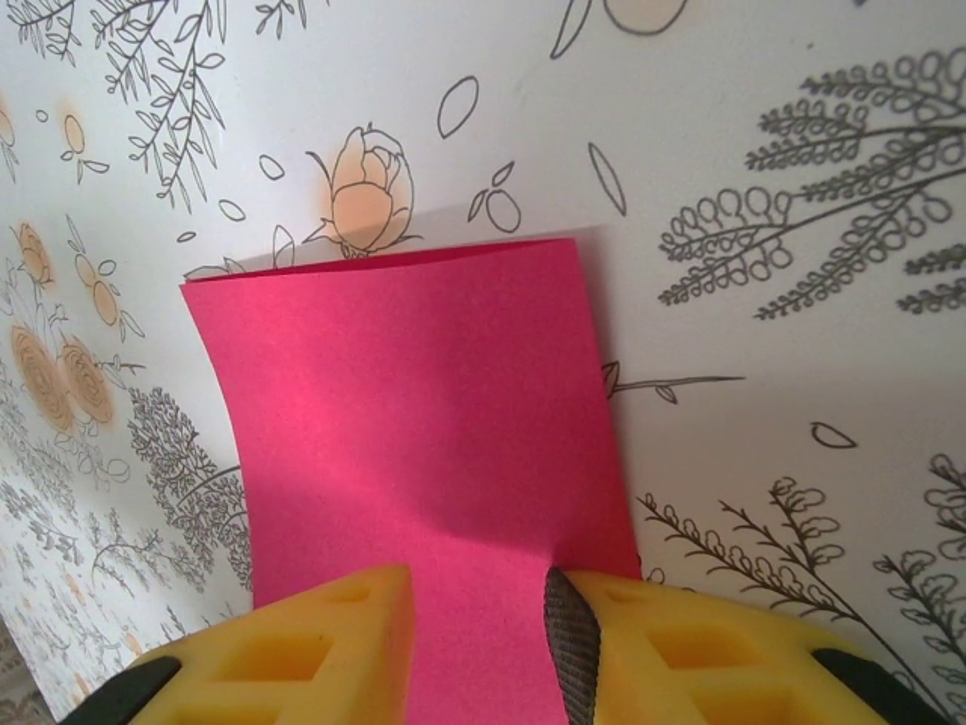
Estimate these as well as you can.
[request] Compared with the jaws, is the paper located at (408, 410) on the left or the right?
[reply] Left for the paper located at (408, 410).
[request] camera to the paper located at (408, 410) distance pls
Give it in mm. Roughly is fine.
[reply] It's 93 mm away.
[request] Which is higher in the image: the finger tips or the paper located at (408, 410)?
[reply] In the image, the paper located at (408, 410) appears higher than the finger tips.
